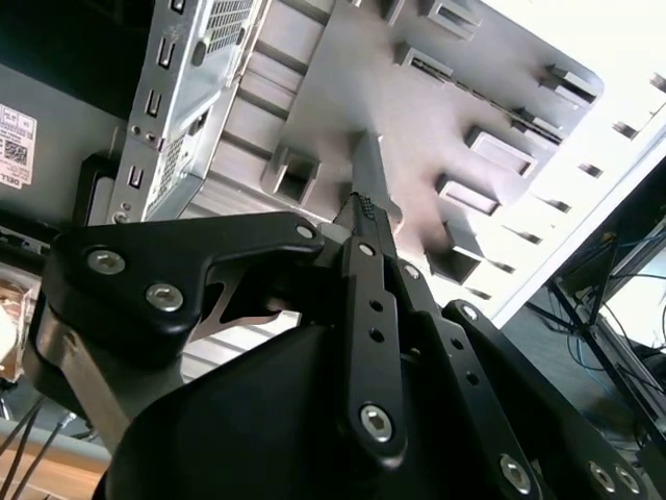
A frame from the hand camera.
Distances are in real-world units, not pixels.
Q: distance between the spot at (181, 406) and the spot at (521, 46)?
=> 34.3 cm
what's the real distance the spot at (607, 279) to the spot at (336, 165)
=> 109.9 cm
Tell me the distance from the viewpoint to the spot at (644, 347).
=> 143.5 cm
Distance of the spot at (521, 46) from the lens?
=> 30.6 cm
From where this photo was taken, how far away is the spot at (299, 334)?
=> 8.8 cm
How far is the spot at (181, 406) from me, looking through this camera?
=> 6.2 cm
